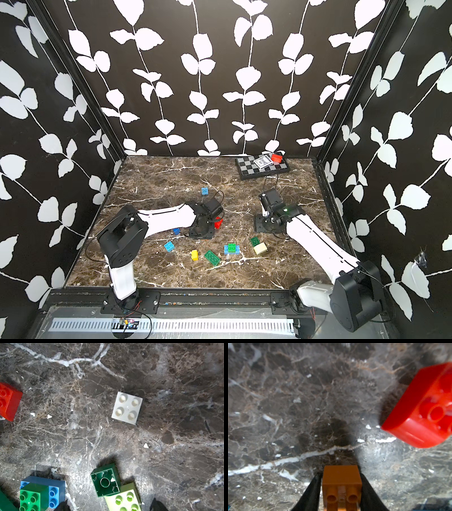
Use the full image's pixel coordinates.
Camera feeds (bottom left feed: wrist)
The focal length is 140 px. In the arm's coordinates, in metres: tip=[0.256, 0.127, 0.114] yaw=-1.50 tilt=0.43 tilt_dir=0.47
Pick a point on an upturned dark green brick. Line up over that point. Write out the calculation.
Upturned dark green brick: pixel (106, 480)
Going straight down, the gripper lands at: (122, 459)
Offset right in the picture ≈ -0.021 m
Offset up in the picture ≈ -0.023 m
Picture right, in the arm's axes = (cos(yaw), sin(yaw)) = (cos(-1.50), sin(-1.50)) = (0.071, -0.997)
Picture up, in the arm's axes = (-sin(yaw), cos(yaw)) = (0.997, 0.071)
Move = offset right × picture right + offset up × picture up = -0.021 × (0.071, -0.997) + (-0.023) × (0.997, 0.071) = (-0.024, 0.019) m
New position = tip + move = (0.256, 0.127) + (-0.024, 0.019) = (0.232, 0.146) m
Distance to move = √((-0.024)² + 0.019²) = 0.031 m
Already lined up (within 0.02 m)? 0.031 ≥ 0.02, so no
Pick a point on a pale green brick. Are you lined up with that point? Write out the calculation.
Pale green brick: pixel (123, 501)
Going straight down, the gripper lands at: (122, 459)
Offset right in the picture ≈ 0.004 m
Offset up in the picture ≈ -0.047 m
Picture right, in the arm's axes = (cos(yaw), sin(yaw)) = (cos(-1.50), sin(-1.50)) = (0.071, -0.997)
Picture up, in the arm's axes = (-sin(yaw), cos(yaw)) = (0.997, 0.071)
Move = offset right × picture right + offset up × picture up = 0.004 × (0.071, -0.997) + (-0.047) × (0.997, 0.071) = (-0.047, -0.007) m
New position = tip + move = (0.256, 0.127) + (-0.047, -0.007) = (0.209, 0.120) m
Distance to move = √((-0.047)² + (-0.007)²) = 0.048 m
Lined up (within 0.02 m)? 0.048 ≥ 0.02, so no
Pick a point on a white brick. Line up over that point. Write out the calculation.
White brick: pixel (126, 407)
Going straight down, the gripper lands at: (122, 459)
Offset right in the picture ≈ 0.006 m
Offset up in the picture ≈ 0.069 m
Picture right, in the arm's axes = (cos(yaw), sin(yaw)) = (cos(-1.50), sin(-1.50)) = (0.071, -0.997)
Picture up, in the arm's axes = (-sin(yaw), cos(yaw)) = (0.997, 0.071)
Move = offset right × picture right + offset up × picture up = 0.006 × (0.071, -0.997) + 0.069 × (0.997, 0.071) = (0.069, -0.001) m
New position = tip + move = (0.256, 0.127) + (0.069, -0.001) = (0.325, 0.126) m
Distance to move = √(0.069² + (-0.001)²) = 0.069 m
Already lined up (within 0.02 m)? 0.069 ≥ 0.02, so no
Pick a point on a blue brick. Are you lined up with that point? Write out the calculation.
Blue brick: pixel (55, 489)
Going straight down, the gripper lands at: (122, 459)
Offset right in the picture ≈ -0.096 m
Offset up in the picture ≈ -0.041 m
Picture right, in the arm's axes = (cos(yaw), sin(yaw)) = (cos(-1.50), sin(-1.50)) = (0.071, -0.997)
Picture up, in the arm's axes = (-sin(yaw), cos(yaw)) = (0.997, 0.071)
Move = offset right × picture right + offset up × picture up = -0.096 × (0.071, -0.997) + (-0.041) × (0.997, 0.071) = (-0.048, 0.093) m
New position = tip + move = (0.256, 0.127) + (-0.048, 0.093) = (0.208, 0.220) m
Distance to move = √((-0.048)² + 0.093²) = 0.105 m
Lined up (within 0.02 m)? 0.105 ≥ 0.02, so no
